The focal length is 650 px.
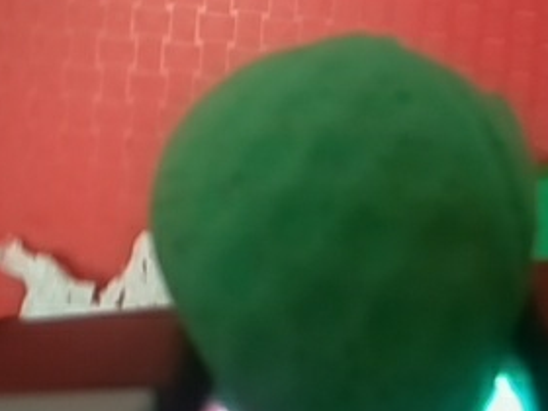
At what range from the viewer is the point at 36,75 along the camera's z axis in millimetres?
171

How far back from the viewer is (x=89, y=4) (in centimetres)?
16.8

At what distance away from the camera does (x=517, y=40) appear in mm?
168

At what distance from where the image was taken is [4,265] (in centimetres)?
17.9

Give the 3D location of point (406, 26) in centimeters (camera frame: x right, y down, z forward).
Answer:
(3.5, -4.8, 16.7)

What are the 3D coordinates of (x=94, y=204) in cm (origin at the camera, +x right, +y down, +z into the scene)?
(-4.7, 0.0, 17.7)

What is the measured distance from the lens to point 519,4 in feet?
0.544

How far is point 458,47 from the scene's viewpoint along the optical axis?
0.552ft

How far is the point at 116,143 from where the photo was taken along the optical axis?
0.174 m

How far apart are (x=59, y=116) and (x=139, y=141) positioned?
2.1 cm

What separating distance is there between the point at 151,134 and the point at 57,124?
2.4cm

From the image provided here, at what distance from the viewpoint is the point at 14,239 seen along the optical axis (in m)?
0.179

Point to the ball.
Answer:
[345, 292]
